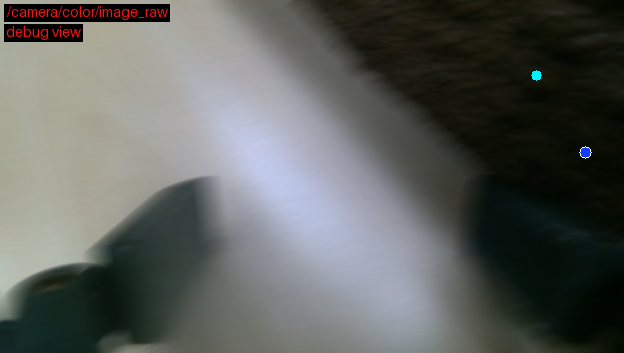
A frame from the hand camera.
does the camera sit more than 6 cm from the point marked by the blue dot Yep.
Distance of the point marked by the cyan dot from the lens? 7.7 cm.
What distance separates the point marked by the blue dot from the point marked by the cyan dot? 2.2 cm.
